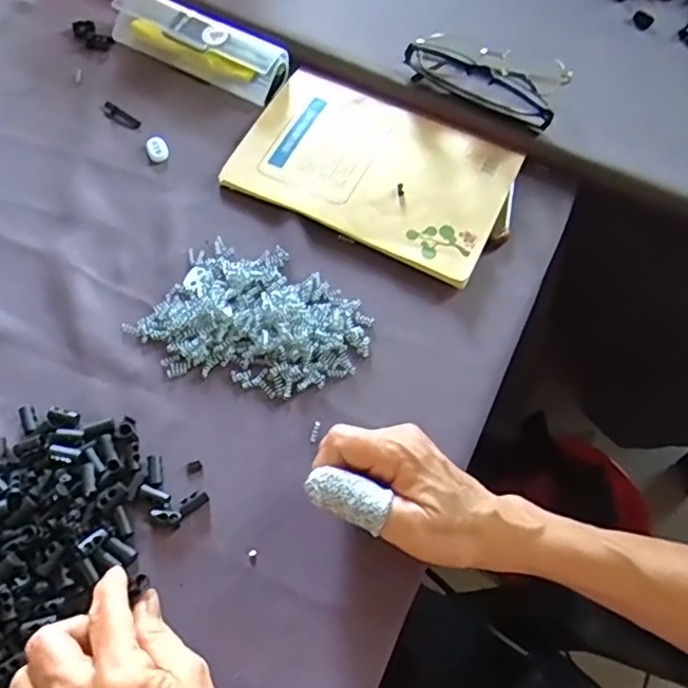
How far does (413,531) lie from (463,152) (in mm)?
318

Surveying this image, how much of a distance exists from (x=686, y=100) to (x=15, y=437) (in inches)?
24.16

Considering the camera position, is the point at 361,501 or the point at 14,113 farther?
the point at 14,113

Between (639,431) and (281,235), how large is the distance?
0.677m

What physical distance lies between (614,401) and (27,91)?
80.4 cm

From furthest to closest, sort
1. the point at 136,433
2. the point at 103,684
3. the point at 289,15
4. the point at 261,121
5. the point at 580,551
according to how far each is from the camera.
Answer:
the point at 289,15, the point at 261,121, the point at 136,433, the point at 580,551, the point at 103,684

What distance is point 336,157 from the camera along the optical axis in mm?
486

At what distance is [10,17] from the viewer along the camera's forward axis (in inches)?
21.85

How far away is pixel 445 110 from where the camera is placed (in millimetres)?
518

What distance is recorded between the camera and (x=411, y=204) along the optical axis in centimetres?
47.2

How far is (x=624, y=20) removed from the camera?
59.4cm

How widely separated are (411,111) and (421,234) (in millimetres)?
126

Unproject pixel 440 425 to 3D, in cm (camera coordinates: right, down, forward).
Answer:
(6.4, 5.4, 40.6)

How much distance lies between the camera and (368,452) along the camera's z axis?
0.322 metres

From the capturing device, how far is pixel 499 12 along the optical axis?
0.592 m

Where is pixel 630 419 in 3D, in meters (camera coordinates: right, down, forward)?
(0.416, 0.110, 0.888)

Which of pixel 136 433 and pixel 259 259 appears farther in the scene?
pixel 259 259

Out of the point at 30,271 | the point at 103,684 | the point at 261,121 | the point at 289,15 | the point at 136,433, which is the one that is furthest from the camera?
the point at 289,15

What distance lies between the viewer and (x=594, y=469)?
2.980 ft

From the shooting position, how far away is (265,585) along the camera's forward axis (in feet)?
1.167

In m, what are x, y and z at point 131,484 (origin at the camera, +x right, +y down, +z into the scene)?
(-0.128, 0.085, 0.367)

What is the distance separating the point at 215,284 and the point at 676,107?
0.453m

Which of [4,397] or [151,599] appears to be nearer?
[151,599]
